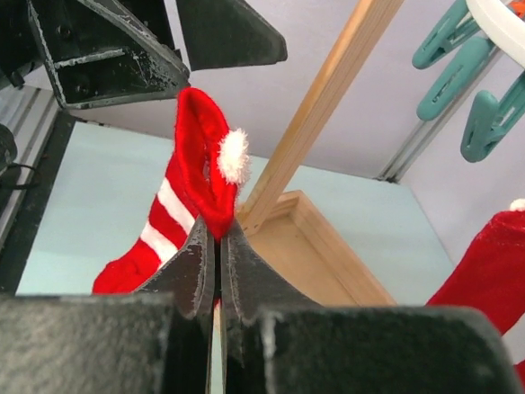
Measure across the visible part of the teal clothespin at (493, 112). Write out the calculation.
Physical size: about 2.6 cm
Endpoints: (475, 97), (511, 128)
Size in pixels = sqrt((511 - 475)^2 + (128 - 97)^2) = 48 px
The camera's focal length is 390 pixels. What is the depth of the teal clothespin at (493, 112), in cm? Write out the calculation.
Depth = focal length * physical size / size in pixels = 390 * 2.6 / 48 = 21.1 cm
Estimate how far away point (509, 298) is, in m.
0.207
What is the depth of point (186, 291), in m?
0.077
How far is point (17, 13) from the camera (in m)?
0.283
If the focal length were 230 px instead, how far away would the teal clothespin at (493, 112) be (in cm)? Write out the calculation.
Depth = focal length * physical size / size in pixels = 230 * 2.6 / 48 = 12.5 cm
